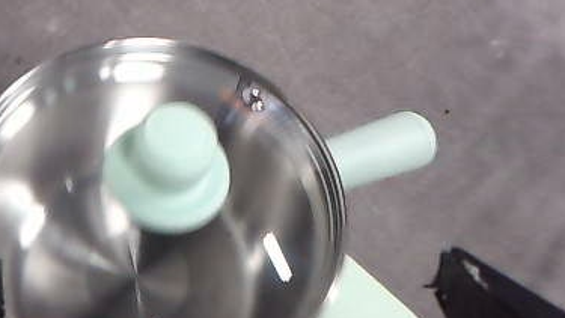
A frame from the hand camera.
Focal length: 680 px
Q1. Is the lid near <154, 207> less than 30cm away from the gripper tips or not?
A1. Yes.

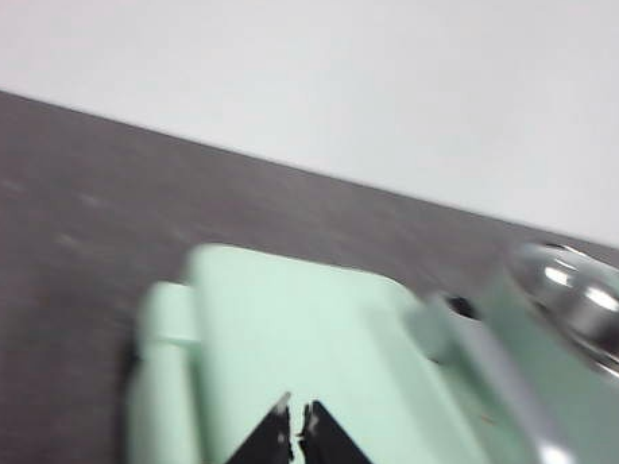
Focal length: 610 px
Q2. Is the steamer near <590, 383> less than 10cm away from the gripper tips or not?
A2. No.

